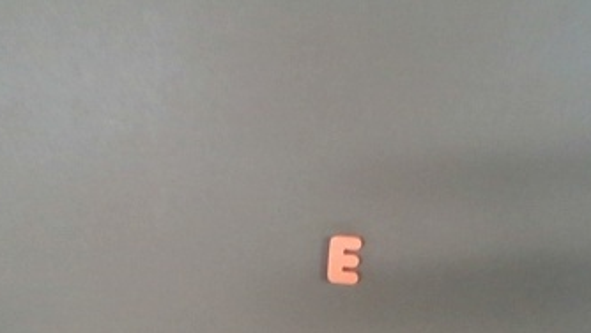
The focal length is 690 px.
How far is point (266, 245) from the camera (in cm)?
46.7
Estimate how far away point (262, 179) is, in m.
0.462
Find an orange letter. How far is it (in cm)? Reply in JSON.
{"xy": [342, 245], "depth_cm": 45.7}
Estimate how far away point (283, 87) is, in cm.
45.4
